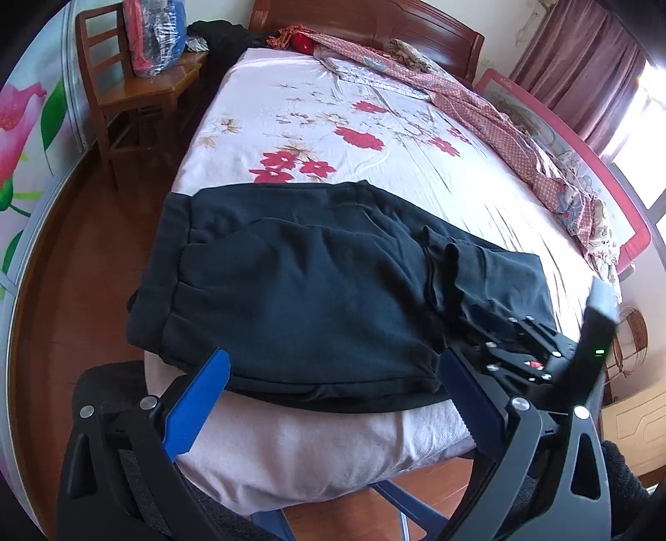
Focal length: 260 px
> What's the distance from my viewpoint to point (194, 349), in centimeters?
16 centimeters
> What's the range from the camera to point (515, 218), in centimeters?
51 centimeters
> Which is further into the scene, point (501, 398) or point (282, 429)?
point (282, 429)
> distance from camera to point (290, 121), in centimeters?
43 centimeters
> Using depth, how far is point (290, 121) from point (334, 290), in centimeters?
39 centimeters
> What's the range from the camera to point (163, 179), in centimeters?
91 centimeters
